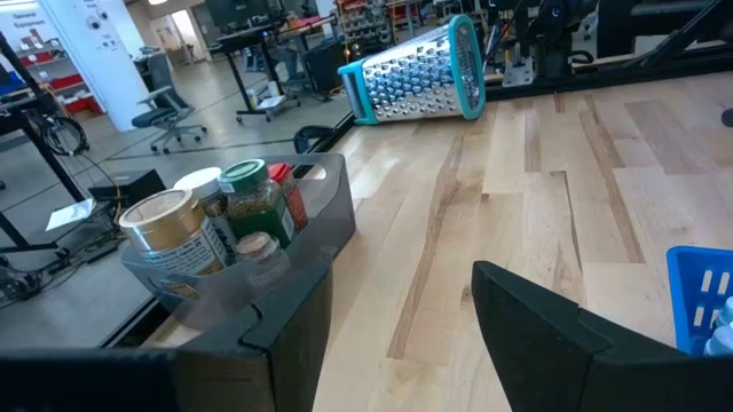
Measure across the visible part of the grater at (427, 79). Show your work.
Actual size ≈ 23.2 cm
Edge pixels: (352, 105), (480, 62)
Size in pixels = √((480 - 352)² + (105 - 62)²) = 135 px
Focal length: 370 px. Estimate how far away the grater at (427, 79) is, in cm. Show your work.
Distance from the camera = focal length · actual size / size in pixels = 370 · 23.2 / 135 = 63.6 cm
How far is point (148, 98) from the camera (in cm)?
413.2
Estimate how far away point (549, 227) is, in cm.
34.0
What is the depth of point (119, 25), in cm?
459.5
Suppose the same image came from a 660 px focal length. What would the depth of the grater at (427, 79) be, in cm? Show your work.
Distance from the camera = focal length · actual size / size in pixels = 660 · 23.2 / 135 = 113.4 cm
